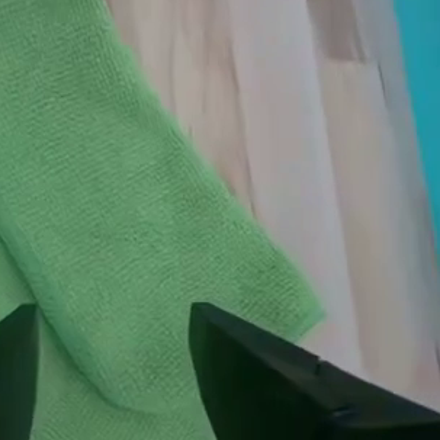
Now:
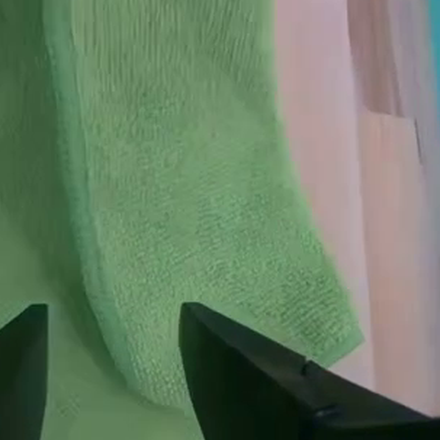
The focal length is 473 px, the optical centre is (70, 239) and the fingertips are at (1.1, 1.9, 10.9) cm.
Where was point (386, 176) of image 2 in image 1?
[353, 124]
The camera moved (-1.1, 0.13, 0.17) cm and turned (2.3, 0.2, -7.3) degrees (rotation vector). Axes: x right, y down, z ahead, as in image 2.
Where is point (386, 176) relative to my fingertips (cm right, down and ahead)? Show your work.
Match in image 1: (353, 124)
Lens distortion: small
Without the rotation = (353, 124) rotated by (-2.3, -0.2, 7.3) degrees = (360, 180)
Shift in x = 360 − 386 = -26 px
Pixels from centre = 360 − 70 = 290 px
Depth = (focal length × move right − pixels from centre × move ahead) ÷ shift = (473 × (-1.1) − 290 × 0.17) ÷ (-26) = (-520.3 − 49.3) ÷ (-26) = -569.6 ÷ (-26) = 21.9 cm
Right of the camera ≈ 14.8 cm
Down from the camera ≈ -2.9 cm
From the fingertips = (right, down, depth) − fingertips = (14.8, -2.9, 21.9) − (1.1, 1.9, 10.9) = (13.7, -4.8, 11.0) cm
Between the fingers? no
